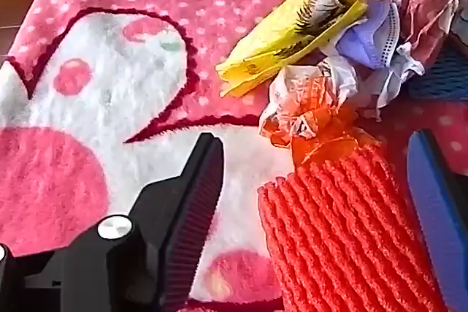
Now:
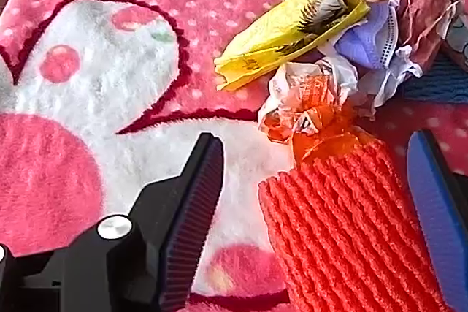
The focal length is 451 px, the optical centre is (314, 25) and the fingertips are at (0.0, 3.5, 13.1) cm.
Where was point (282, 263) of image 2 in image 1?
[276, 269]
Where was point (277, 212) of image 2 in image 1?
[273, 217]
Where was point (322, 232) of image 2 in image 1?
[314, 238]
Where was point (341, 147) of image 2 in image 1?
[341, 150]
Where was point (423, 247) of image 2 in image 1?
[421, 251]
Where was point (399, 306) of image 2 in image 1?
out of view
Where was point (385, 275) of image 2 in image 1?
[377, 283]
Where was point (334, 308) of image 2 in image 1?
out of view
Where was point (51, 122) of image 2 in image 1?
[62, 134]
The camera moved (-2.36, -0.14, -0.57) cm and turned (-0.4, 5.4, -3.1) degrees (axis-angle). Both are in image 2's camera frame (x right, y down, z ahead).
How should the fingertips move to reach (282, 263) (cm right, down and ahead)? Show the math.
Same point in image 1: (276, 269)
Lens distortion: large, but it mostly cancels out here
Corrected for the turn = (276, 269) rotated by (0.4, -5.4, 3.1) degrees = (220, 265)
Shift in x = 220 − 282 = -62 px
Pixels from centre = 220 − 314 = -94 px
Depth = (focal length × move right − pixels from centre × move ahead) / shift = (451 × (-2.36) − (-94) × (-0.57)) / (-62) = (-1064.36 − 53.58) / (-62) = -1117.94 / (-62) = 18.0 cm
Right of the camera ≈ -1.4 cm
Down from the camera ≈ 10.6 cm
From the fingertips = (right, down, depth) − fingertips = (-1.4, 10.6, 18.0) − (0.0, 3.5, 13.1) = (-1.4, 7.1, 4.9) cm
Between the fingers? no
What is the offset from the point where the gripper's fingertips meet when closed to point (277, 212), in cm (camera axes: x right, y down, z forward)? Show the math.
Same point in image 1: (273, 217)
Lens distortion: large, but it mostly cancels out here
Corrected for the turn = (273, 217) rotated by (0.4, -5.4, 3.1) degrees = (219, 212)
Shift in x = 219 − 277 = -58 px
Pixels from centre = 219 − 314 = -95 px
Depth = (focal length × move right − pixels from centre × move ahead) / shift = (451 × (-2.36) − (-95) × (-0.57)) / (-58) = (-1064.36 − 54.15) / (-58) = -1118.51 / (-58) = 19.3 cm
Right of the camera ≈ -1.7 cm
Down from the camera ≈ 8.5 cm
From the fingertips = (right, down, depth) − fingertips = (-1.7, 8.5, 19.3) − (0.0, 3.5, 13.1) = (-1.7, 5.0, 6.2) cm
Between the fingers? no
